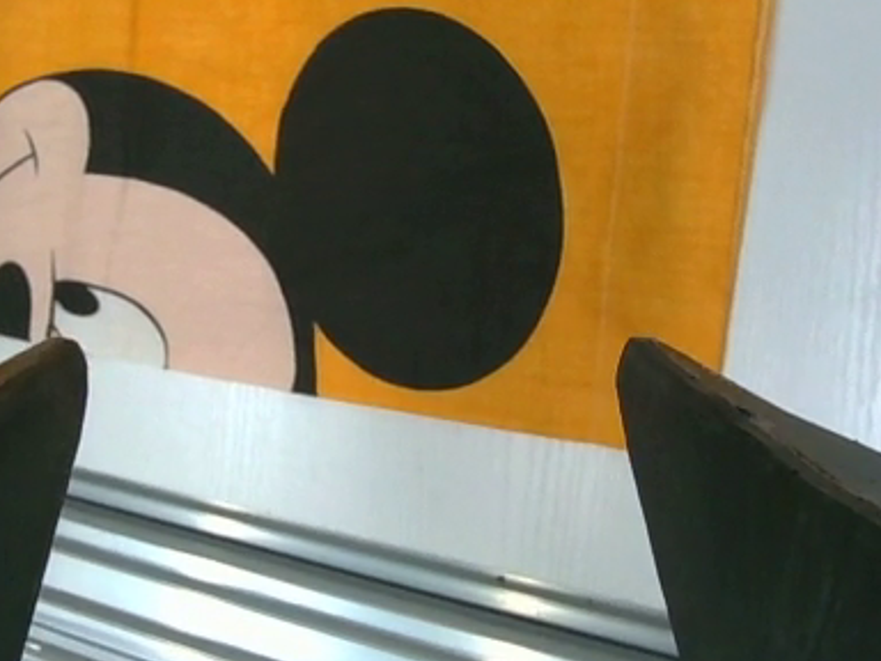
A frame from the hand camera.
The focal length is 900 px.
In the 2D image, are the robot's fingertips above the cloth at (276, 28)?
No.
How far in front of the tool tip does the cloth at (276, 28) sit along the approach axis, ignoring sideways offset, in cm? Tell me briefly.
25.6cm more.
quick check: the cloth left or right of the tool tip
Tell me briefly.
Should be left.
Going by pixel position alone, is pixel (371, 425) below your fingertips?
Yes.
